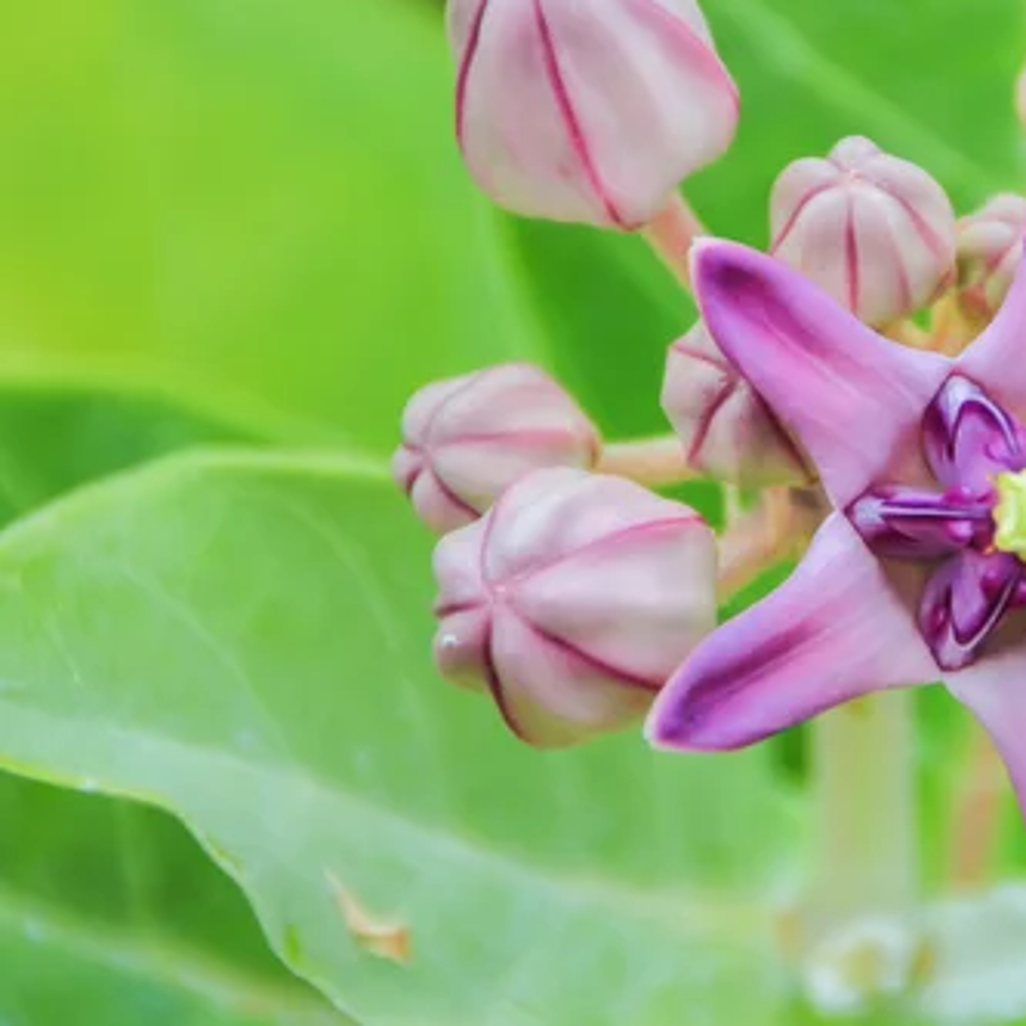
Give the depth of the five-pointed petal arrangement relative to the camera. In metres, please. Digits only. 0.192
which one is more distant the flower stem located at (864, 811) or the flower cluster flower stem
Which of the point at (355, 673) and the point at (1024, 355) is at the greater distance from the camera? point at (355, 673)
